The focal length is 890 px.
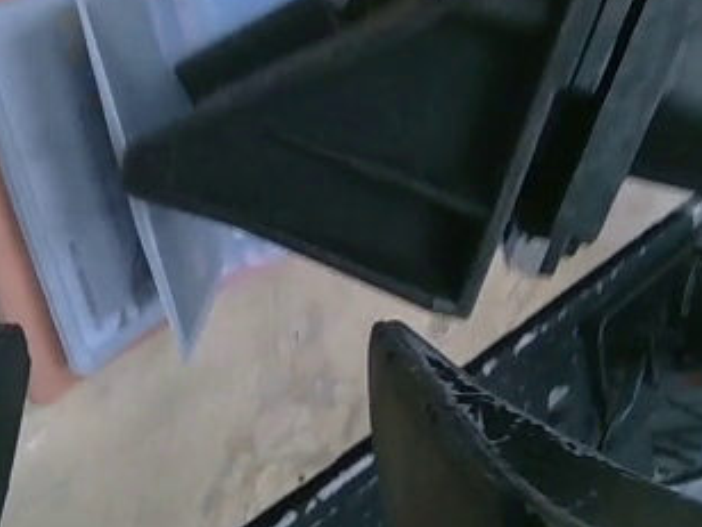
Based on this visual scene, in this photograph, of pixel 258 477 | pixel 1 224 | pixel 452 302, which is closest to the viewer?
pixel 452 302

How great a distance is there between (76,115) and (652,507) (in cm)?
17.6

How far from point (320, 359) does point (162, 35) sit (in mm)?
128

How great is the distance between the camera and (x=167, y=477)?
0.866ft

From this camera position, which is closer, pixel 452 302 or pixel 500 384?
pixel 452 302

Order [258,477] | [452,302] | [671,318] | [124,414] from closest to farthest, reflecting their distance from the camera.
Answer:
[452,302]
[124,414]
[258,477]
[671,318]

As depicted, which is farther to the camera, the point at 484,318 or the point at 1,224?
the point at 484,318

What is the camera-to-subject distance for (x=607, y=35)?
0.162 meters

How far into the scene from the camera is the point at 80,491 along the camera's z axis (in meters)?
0.241

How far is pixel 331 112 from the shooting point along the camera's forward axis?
0.179 m

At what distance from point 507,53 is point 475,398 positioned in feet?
0.268

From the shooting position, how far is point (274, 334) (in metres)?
0.290

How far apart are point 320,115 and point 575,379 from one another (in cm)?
29.3

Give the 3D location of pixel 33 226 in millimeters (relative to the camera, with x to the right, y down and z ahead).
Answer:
(-80, -9, 215)

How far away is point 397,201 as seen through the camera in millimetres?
187

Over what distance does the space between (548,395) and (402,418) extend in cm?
32.0

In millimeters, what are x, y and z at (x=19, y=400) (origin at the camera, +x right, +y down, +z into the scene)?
(-50, 21, 131)

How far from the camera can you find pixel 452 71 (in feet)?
0.564

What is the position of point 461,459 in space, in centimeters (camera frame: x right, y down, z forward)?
(1.1, 1.9, 9.1)

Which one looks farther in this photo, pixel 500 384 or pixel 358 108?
pixel 500 384

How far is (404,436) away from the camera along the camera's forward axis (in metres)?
0.114

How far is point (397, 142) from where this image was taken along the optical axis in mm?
180

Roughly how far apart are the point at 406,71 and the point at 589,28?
0.112 feet
